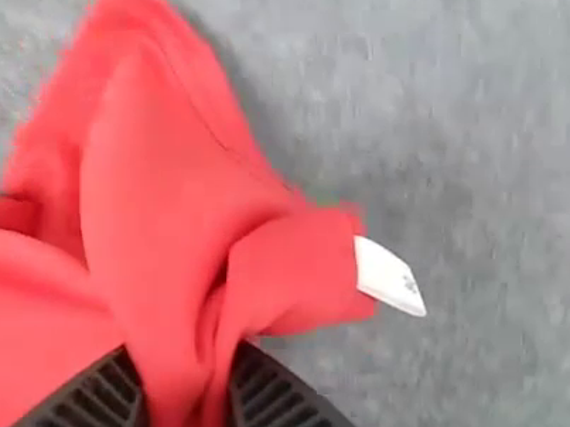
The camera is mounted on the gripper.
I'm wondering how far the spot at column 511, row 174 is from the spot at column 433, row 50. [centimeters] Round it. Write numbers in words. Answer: eight centimetres
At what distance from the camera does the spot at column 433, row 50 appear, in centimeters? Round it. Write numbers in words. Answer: thirty-four centimetres
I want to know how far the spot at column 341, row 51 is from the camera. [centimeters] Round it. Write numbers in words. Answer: thirty-three centimetres
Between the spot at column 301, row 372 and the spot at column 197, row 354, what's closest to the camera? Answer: the spot at column 197, row 354
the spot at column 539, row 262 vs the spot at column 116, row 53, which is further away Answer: the spot at column 539, row 262
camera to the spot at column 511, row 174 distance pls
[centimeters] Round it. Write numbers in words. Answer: thirty-four centimetres
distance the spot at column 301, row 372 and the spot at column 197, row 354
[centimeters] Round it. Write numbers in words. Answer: eighteen centimetres
